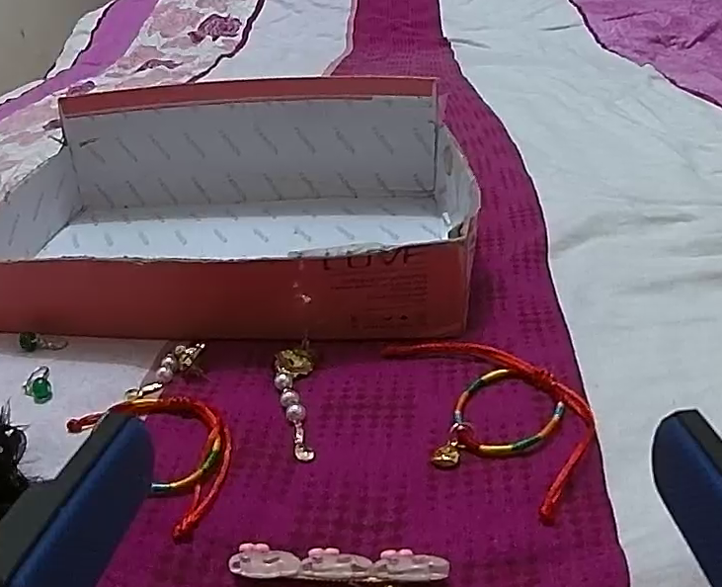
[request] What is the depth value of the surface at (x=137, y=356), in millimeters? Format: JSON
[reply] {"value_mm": 275}
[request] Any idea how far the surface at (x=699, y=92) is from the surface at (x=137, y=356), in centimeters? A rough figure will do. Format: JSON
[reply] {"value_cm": 69}
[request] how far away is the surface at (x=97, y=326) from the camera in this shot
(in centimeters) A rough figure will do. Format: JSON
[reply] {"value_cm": 28}
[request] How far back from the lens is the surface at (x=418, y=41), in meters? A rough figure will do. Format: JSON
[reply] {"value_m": 1.03}
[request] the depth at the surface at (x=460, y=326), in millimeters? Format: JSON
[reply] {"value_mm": 279}
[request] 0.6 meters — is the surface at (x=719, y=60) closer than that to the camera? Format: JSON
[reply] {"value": false}
